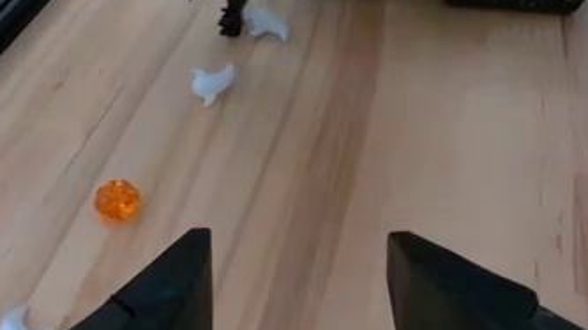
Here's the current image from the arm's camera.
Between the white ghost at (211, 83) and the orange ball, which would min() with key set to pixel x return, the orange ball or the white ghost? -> the orange ball
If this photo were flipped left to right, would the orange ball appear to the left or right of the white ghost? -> right
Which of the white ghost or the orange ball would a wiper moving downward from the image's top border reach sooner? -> the white ghost
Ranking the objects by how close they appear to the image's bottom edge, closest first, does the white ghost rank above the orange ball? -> no
